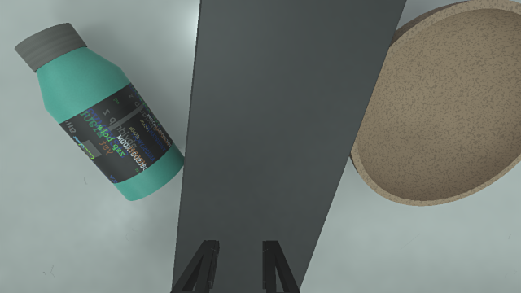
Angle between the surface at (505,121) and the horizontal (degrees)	60
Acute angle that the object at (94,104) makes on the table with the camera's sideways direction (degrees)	64
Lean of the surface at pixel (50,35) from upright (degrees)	49
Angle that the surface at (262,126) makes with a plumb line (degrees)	90
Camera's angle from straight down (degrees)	26
